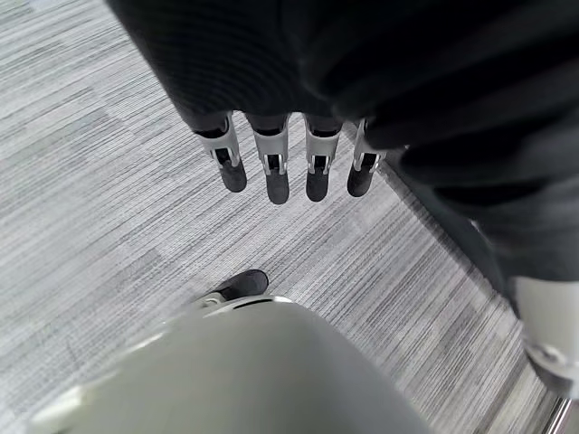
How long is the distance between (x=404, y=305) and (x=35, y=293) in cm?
68.1

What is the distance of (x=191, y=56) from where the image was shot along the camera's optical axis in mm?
67

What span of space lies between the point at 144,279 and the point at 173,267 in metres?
0.05

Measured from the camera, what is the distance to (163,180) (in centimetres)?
55.0

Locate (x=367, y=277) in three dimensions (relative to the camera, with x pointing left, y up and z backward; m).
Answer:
(-0.155, -0.095, -0.610)

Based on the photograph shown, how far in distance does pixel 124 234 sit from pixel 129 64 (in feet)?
1.17

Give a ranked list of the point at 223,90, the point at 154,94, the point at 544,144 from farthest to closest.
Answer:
the point at 154,94 > the point at 223,90 > the point at 544,144

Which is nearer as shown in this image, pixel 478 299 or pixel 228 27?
pixel 228 27

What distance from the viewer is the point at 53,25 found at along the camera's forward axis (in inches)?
22.19

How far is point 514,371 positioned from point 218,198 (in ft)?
2.48

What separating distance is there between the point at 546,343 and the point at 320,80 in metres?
0.10

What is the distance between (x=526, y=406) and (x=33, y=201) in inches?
42.07

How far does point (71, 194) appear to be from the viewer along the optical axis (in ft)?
1.66

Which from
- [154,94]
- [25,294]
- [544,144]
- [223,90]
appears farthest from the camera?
[154,94]

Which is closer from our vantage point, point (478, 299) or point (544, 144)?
point (544, 144)

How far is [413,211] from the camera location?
0.67 m

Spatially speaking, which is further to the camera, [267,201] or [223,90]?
[267,201]

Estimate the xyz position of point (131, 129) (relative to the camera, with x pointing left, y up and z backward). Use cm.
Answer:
(32.0, 20.2, -55.5)

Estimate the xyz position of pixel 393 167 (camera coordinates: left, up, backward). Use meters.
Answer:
(-0.235, 0.159, -0.686)

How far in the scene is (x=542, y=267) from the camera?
74 mm

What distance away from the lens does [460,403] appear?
0.59m

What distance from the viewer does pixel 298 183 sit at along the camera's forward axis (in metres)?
0.62

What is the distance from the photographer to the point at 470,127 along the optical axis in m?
0.06
